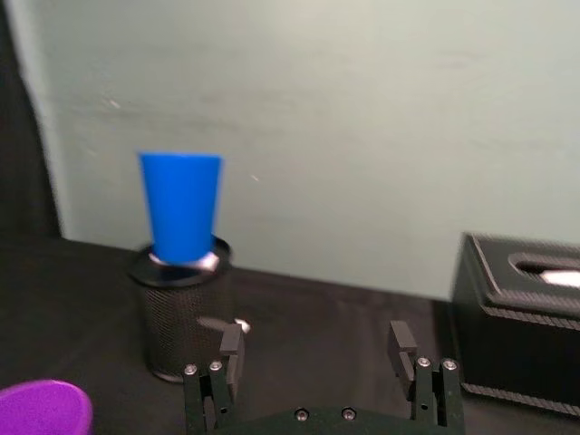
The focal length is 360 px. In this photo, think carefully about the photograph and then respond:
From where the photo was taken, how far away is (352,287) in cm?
43.1

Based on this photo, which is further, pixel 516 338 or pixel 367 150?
pixel 367 150

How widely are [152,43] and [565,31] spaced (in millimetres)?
712

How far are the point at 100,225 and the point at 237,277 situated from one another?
61.9 centimetres

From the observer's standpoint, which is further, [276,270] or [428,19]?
[276,270]

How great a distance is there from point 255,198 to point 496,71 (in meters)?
0.491

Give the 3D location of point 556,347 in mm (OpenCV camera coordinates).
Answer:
(189, 92, 250)

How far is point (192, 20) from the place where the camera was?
2.195ft

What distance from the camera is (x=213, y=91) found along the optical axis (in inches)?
27.80

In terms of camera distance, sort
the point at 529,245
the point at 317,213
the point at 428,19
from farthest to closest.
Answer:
the point at 317,213 > the point at 428,19 > the point at 529,245

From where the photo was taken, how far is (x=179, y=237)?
0.857ft

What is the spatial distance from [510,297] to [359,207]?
46.6 cm

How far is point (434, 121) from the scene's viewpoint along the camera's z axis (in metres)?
0.623

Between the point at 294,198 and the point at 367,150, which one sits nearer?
the point at 367,150

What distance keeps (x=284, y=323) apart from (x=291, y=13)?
533mm

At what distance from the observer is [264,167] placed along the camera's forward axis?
0.733 metres

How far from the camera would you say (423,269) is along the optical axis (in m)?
0.721

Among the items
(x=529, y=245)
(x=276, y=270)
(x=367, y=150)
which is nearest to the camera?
(x=529, y=245)

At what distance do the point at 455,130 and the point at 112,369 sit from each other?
61.1cm

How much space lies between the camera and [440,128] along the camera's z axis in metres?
0.623

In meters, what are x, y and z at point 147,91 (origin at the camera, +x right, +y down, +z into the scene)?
(-0.297, -0.266, 0.742)

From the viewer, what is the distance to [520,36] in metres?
0.551

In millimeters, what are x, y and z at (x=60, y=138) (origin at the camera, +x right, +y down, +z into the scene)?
(-545, -190, 842)
